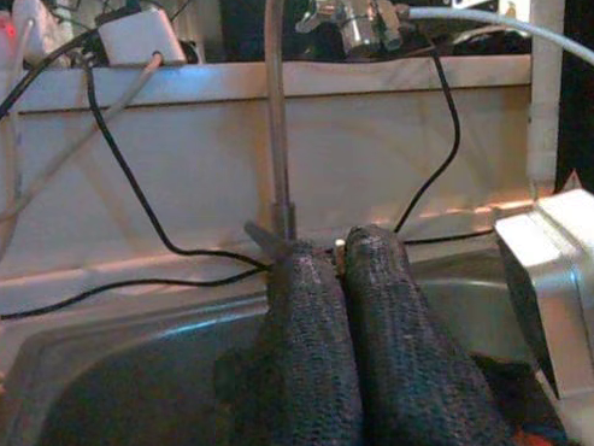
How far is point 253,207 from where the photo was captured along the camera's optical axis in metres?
0.547

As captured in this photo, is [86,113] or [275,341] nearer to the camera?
[275,341]

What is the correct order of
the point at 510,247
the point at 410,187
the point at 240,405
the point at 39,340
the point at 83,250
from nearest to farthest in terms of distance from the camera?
the point at 240,405 → the point at 510,247 → the point at 39,340 → the point at 83,250 → the point at 410,187

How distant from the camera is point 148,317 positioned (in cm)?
46.0

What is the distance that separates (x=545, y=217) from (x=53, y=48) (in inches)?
17.77

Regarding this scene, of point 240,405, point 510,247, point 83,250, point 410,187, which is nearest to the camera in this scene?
point 240,405

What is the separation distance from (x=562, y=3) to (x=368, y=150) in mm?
244

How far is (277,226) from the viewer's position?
1.651 feet

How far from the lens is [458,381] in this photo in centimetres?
6.1

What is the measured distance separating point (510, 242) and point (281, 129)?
0.376 m

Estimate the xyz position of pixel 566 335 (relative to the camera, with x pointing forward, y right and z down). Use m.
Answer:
(0.115, 0.064, 0.027)

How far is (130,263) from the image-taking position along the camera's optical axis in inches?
20.07

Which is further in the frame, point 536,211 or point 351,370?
point 536,211

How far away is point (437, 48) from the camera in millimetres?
568

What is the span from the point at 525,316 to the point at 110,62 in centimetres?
43.6

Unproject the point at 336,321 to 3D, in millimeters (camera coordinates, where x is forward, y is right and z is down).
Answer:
(71, 6, 14)

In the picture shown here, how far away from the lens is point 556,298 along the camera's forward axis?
113mm

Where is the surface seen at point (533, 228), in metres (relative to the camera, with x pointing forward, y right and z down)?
(0.129, 0.063, 0.001)

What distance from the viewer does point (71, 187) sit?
0.472 meters

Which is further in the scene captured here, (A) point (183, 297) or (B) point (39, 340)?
(A) point (183, 297)

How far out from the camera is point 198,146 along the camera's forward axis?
1.672 feet

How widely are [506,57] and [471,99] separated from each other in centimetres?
6.1

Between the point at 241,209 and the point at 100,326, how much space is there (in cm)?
18.9
